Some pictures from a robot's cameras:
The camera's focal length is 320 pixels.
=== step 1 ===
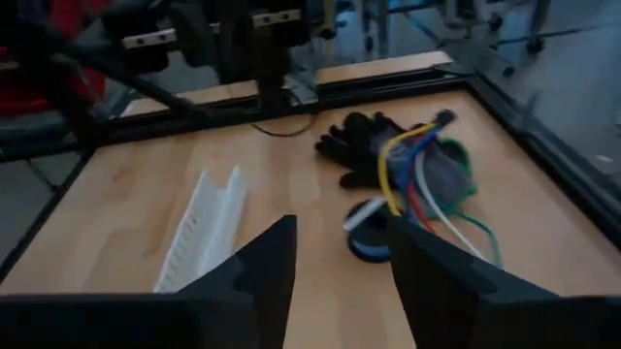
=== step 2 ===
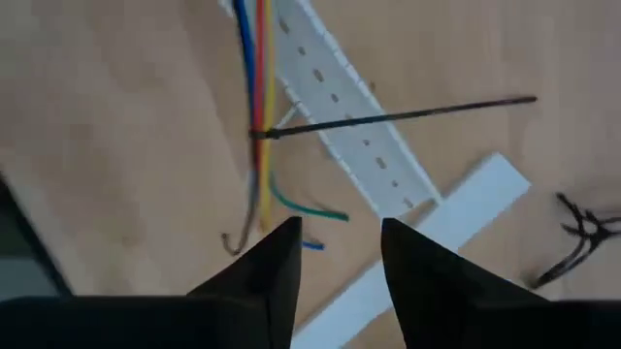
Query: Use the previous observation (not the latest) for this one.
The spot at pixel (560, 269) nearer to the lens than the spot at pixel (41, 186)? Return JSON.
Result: {"value": true}
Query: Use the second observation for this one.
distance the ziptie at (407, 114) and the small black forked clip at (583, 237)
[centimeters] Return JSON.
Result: {"value_cm": 21.6}
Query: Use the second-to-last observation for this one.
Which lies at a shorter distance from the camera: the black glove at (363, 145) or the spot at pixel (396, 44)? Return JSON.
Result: {"value": "black glove at (363, 145)"}
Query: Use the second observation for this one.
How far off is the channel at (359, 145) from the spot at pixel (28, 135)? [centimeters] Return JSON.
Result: {"value_cm": 33.6}
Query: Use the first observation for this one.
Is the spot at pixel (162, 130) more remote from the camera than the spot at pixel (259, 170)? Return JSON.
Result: {"value": true}
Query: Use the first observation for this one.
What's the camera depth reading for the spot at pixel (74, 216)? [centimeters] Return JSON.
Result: {"value_cm": 47.5}
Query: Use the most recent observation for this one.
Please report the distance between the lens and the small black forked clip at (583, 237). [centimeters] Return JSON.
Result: {"value_cm": 30.8}
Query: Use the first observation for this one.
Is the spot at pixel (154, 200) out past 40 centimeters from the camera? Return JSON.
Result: {"value": true}
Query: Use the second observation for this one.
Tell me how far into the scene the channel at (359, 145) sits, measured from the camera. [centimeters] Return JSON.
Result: {"value_cm": 29.9}
